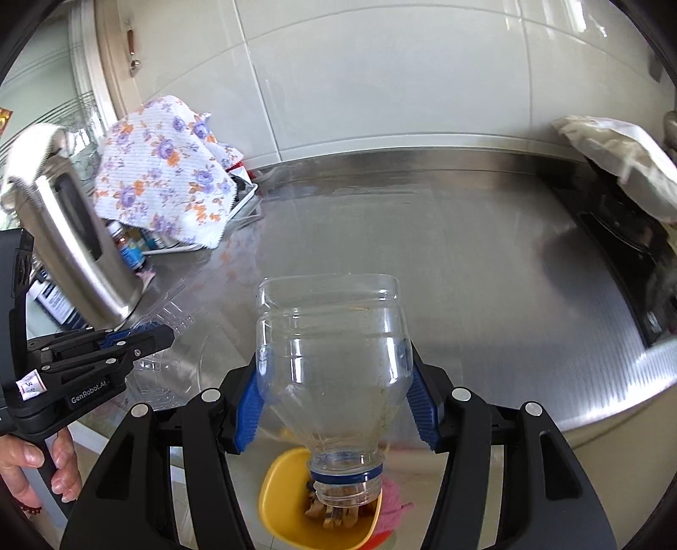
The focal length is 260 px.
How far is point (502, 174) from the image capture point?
0.449 meters

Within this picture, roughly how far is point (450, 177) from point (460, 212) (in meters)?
0.144

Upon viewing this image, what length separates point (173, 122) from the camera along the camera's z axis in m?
0.386

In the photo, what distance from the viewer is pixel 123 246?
16.17 inches

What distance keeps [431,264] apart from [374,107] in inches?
14.43

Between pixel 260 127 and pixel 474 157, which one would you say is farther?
pixel 260 127

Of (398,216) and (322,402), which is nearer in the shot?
(322,402)

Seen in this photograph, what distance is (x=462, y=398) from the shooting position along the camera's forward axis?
7.2cm

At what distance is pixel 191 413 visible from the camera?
6.3 centimetres

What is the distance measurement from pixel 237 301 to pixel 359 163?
15.73 inches

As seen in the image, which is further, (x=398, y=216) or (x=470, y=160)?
(x=470, y=160)

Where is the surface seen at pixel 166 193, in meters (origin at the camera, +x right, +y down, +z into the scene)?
(-0.349, -0.174, 0.425)

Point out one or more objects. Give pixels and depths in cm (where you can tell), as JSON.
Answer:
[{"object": "lid", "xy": [169, 372], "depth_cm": 25.0}, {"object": "black stove", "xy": [626, 236]}, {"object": "clear cut-off plastic bottle", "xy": [334, 351]}, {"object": "steel kettle", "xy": [76, 236]}]

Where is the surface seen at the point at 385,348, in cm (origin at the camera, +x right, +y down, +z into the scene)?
(1.6, 2.3, 8.4)

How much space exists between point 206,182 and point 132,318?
294mm

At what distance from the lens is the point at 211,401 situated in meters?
0.070

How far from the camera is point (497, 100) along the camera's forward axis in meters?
0.363

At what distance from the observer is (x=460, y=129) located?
43.3 cm
